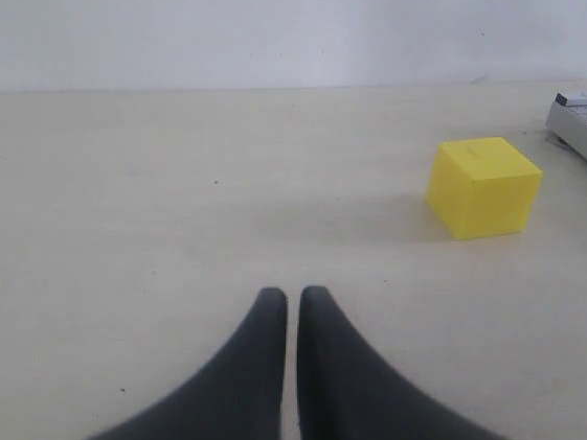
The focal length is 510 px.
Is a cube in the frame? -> Yes.
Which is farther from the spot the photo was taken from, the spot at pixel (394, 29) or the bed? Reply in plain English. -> I don't see the bed anywhere in the frame.
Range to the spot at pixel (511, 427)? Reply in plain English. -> From where the picture was taken, the spot at pixel (511, 427) is about 0.286 m away.
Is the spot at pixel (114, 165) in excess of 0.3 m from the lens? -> Yes.
